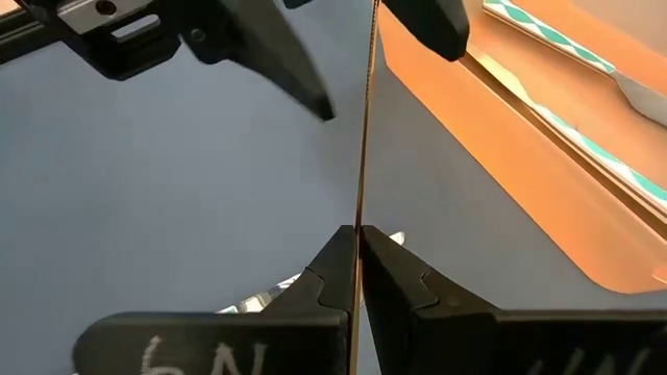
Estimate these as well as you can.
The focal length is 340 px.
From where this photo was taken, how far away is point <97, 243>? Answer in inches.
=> 9.8
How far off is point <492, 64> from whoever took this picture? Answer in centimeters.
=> 26.8
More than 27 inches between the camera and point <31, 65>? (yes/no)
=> No
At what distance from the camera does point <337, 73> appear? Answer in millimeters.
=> 300
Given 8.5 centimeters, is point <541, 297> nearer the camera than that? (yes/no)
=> No
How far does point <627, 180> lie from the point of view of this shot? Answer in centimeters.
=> 19.6
